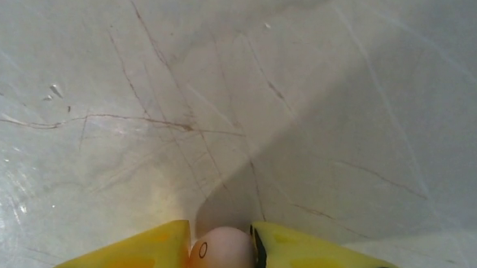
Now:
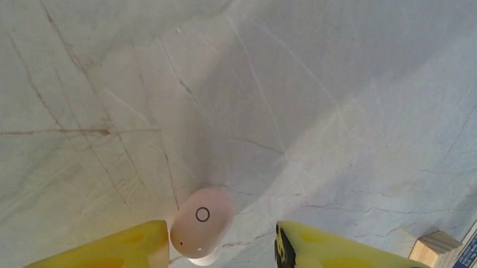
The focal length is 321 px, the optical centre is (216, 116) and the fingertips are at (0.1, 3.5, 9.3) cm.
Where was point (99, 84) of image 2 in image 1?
[182, 80]
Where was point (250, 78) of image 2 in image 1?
[370, 88]
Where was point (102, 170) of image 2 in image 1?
[185, 164]
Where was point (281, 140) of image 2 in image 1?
[421, 178]
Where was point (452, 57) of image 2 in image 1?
out of view
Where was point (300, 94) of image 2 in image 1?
[462, 118]
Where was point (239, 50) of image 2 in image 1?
[353, 50]
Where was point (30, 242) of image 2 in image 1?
[127, 211]
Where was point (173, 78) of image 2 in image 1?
[261, 80]
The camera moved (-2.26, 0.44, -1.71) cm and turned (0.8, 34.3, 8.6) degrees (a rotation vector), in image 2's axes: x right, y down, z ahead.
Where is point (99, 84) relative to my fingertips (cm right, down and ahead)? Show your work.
Match in image 1: (182, 80)
Lens distortion: small
Without the rotation = (182, 80) rotated by (-0.8, -34.3, -8.6) degrees = (-63, 99)
Shift in x = -63 - 99 = -162 px
Pixels from centre = -63 - 216 = -279 px
Depth = (focal length * move right - pixels from centre * move ahead) / shift = (321 * (-2.26) - (-279) * (-1.71)) / (-162) = (-725.46 - 477.09) / (-162) = -1202.55 / (-162) = 7.4 cm
Right of the camera = (x - centre x) * depth / focal length = (99 - 216) * 7.4 / 321 = -2.7 cm
Down from the camera = (y - centre y) * depth / focal length = (84 - 116) * 7.4 / 321 = -0.7 cm
From the fingertips = (right, down, depth) - fingertips = (-2.7, -0.7, 7.4) - (0.1, 3.5, 9.3) = (-2.8, -4.2, -1.9) cm
Would the fingertips close on that exact spot? no
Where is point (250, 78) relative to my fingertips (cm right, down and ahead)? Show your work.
Match in image 1: (370, 88)
Lens distortion: small
Without the rotation = (370, 88) rotated by (-0.8, -34.3, -8.6) degrees = (163, 88)
Shift in x = 163 - 250 = -87 px
Pixels from centre = 163 - 216 = -53 px
Depth = (focal length * move right - pixels from centre * move ahead) / shift = (321 * (-2.26) - (-53) * (-1.71)) / (-87) = (-725.46 - 90.63) / (-87) = -816.09 / (-87) = 9.4 cm
Right of the camera = (x - centre x) * depth / focal length = (250 - 216) * 9.4 / 321 = 1.0 cm
Down from the camera = (y - centre y) * depth / focal length = (78 - 116) * 9.4 / 321 = -1.1 cm
From the fingertips = (right, down, depth) - fingertips = (1.0, -1.1, 9.4) - (0.1, 3.5, 9.3) = (0.9, -4.6, 0.1) cm
Would the fingertips close on that exact spot? no
